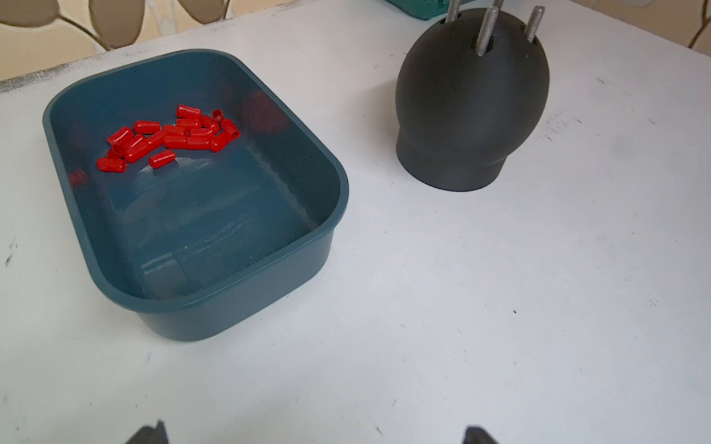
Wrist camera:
the spot at 173,419 camera range ... 211mm.
farthest of the spot at 182,39 and the spot at 48,242 ... The spot at 182,39.
distant one of the spot at 3,31, the spot at 14,440 ... The spot at 3,31.
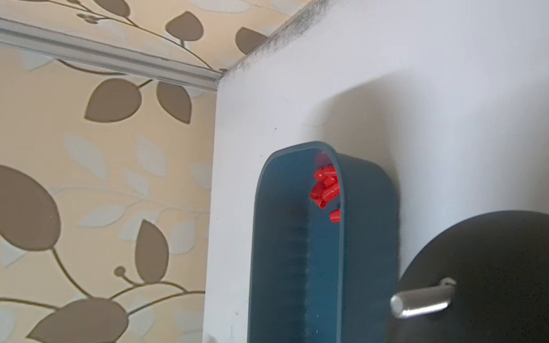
the spot at 378,115 camera range ... 345mm.
farthest of the spot at 424,216 and the spot at 30,273 ... The spot at 30,273.
distant one of the spot at 480,245, the spot at 227,301 ... The spot at 227,301.
